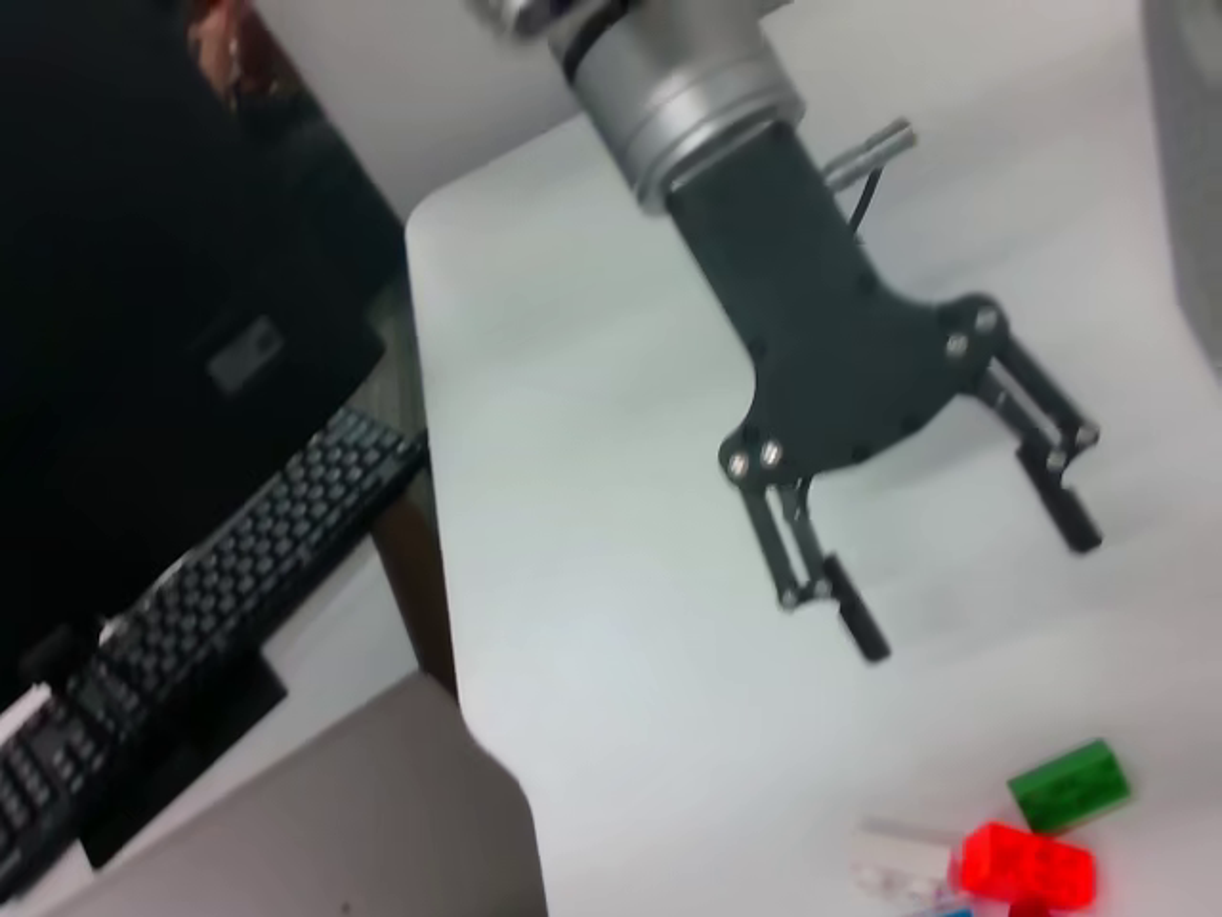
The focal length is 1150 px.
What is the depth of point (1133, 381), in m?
0.435
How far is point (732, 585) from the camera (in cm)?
45.5
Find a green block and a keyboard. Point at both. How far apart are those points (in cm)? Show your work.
Green block: at (1070, 784), depth ≈ 34.7 cm
Keyboard: at (193, 633), depth ≈ 85.8 cm
Difference across the image ≈ 45.0 cm
Depth difference = 85.8 - 34.7 = 51.1 cm
Straight-line distance = √(difference across the image² + depth difference²) = √(45.0² + 51.1²) = 68.1 cm
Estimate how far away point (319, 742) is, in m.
0.784
